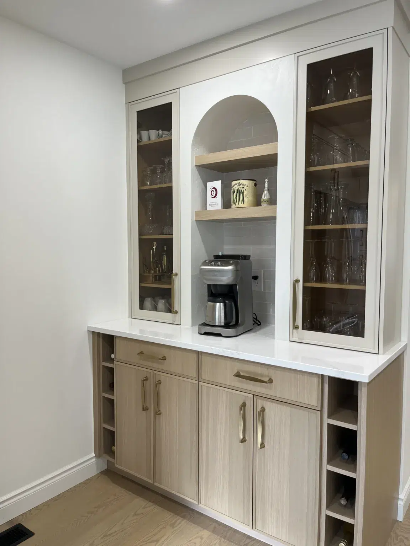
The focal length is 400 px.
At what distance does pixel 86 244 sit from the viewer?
2512 millimetres

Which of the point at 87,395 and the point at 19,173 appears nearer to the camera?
the point at 19,173

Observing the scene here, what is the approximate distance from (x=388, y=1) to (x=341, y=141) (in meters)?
0.60

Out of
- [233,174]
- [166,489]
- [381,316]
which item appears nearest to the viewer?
[381,316]

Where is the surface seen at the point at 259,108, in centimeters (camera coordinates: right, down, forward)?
(33, -101, 248)

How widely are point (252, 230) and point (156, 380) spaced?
45.1 inches

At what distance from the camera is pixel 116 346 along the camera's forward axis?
2441 millimetres

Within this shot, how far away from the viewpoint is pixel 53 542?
6.44ft

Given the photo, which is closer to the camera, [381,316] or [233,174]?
[381,316]

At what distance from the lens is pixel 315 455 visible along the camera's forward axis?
1.71 meters

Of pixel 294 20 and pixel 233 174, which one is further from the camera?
pixel 233 174

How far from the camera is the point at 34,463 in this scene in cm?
224

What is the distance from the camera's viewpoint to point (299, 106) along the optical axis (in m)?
2.03

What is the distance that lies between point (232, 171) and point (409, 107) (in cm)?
110

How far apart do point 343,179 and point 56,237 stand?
5.20 ft

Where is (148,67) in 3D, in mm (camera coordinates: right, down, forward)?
(-362, -1316, 2584)

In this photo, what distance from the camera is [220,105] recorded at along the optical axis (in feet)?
7.77

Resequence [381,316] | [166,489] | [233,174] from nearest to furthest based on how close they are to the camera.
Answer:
[381,316], [166,489], [233,174]

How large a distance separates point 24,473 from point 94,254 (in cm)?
129

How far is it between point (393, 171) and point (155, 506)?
214 cm

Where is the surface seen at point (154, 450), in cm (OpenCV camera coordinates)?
(-28, 100, 228)

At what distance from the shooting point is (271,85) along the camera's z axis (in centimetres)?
212

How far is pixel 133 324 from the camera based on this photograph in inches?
103
